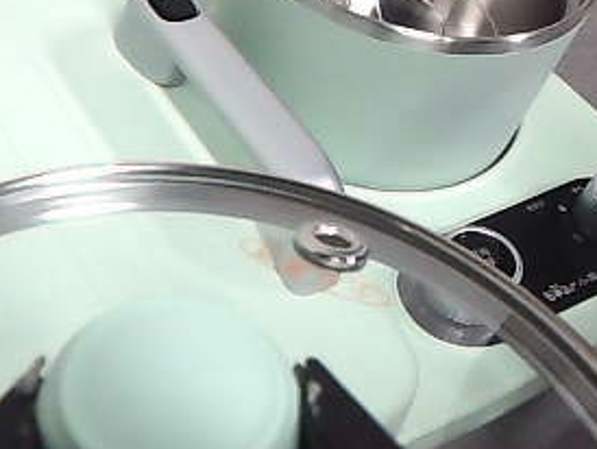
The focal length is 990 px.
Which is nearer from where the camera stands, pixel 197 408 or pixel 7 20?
pixel 197 408

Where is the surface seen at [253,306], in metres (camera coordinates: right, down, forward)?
(-0.009, 0.016, 0.191)

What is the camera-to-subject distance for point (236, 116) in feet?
1.165

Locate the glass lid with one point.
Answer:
(3, 293)

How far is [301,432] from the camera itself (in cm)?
10.8

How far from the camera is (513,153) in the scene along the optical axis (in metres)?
0.468

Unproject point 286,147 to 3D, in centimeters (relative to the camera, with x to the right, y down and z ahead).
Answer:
(-0.4, -2.7, 34.7)

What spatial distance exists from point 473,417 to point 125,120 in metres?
0.241

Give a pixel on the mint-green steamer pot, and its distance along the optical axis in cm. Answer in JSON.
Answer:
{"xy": [375, 86], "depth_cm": 39.1}

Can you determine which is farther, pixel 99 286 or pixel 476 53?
pixel 476 53

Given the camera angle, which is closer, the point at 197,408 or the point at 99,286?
the point at 197,408

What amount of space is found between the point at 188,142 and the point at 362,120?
0.237ft

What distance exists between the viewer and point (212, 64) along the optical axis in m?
0.366

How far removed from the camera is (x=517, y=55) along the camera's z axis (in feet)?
1.283

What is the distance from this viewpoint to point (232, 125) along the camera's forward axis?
357 mm

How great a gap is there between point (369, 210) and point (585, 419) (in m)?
0.050

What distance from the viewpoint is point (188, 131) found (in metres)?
0.390

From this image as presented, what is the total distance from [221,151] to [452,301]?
0.210 m

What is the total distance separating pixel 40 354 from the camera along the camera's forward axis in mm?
176
